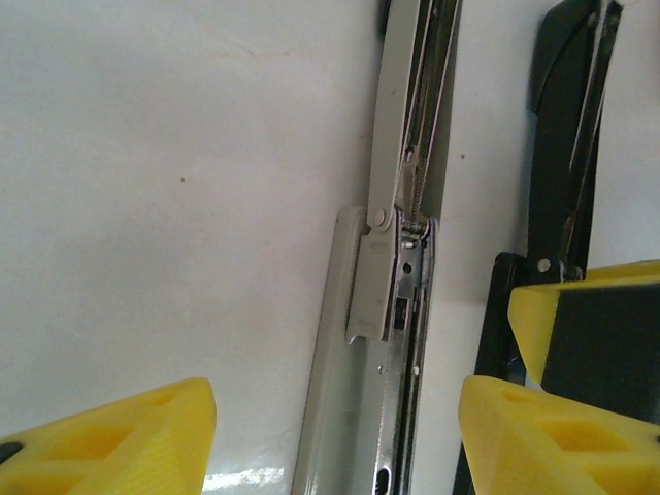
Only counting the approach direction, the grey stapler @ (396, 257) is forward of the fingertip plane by five centimetres.
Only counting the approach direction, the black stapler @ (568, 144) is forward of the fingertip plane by twelve centimetres.
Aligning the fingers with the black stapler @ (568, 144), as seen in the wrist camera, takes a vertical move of three centimetres up.
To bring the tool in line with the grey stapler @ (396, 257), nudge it right.
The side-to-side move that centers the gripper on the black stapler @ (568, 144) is eleven centimetres right.
